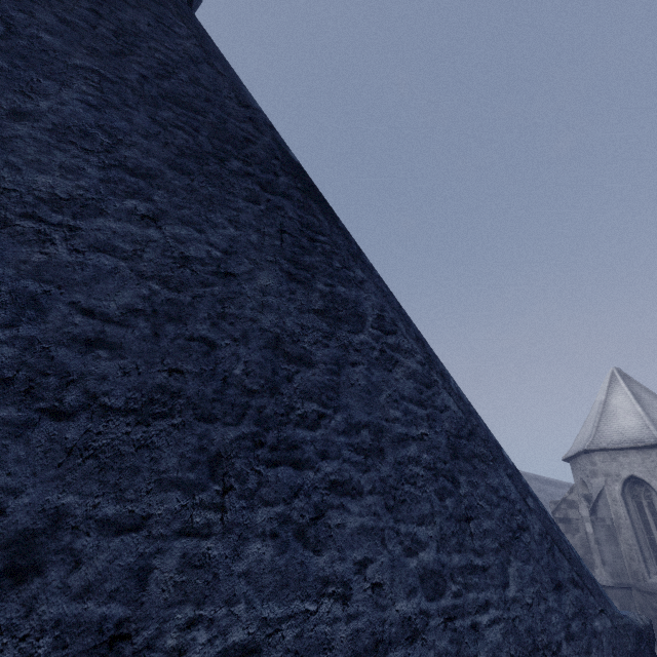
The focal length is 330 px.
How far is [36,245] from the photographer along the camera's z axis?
68.6 inches

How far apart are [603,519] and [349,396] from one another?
1836 centimetres

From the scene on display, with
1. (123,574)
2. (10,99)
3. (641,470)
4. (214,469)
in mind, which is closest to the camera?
(123,574)

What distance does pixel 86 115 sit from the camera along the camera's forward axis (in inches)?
86.1

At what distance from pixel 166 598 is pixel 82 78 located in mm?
3209

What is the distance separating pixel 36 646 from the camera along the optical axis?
4.06ft

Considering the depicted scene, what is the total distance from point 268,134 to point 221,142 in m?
0.54

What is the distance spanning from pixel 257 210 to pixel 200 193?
430 mm

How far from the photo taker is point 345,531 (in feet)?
6.57

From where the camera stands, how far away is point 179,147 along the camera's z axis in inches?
97.6

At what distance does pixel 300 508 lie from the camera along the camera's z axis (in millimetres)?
1918

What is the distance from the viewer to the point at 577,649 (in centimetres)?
259

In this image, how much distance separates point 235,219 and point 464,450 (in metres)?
2.65

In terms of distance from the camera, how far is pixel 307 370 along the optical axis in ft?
7.55

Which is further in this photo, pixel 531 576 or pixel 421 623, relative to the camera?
pixel 531 576

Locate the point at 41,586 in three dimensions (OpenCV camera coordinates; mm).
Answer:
(-1134, 1020, 1298)

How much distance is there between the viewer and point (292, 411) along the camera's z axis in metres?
2.12

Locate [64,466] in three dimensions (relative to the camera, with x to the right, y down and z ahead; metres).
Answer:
(-1.18, 0.62, 1.47)

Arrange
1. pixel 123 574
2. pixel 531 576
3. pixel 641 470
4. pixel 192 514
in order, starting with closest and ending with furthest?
pixel 123 574, pixel 192 514, pixel 531 576, pixel 641 470

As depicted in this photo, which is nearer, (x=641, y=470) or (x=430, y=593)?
(x=430, y=593)

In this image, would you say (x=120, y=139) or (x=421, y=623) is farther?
(x=120, y=139)

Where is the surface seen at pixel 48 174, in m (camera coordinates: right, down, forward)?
(-1.63, -0.90, 1.92)

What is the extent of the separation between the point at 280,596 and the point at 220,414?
0.99 meters
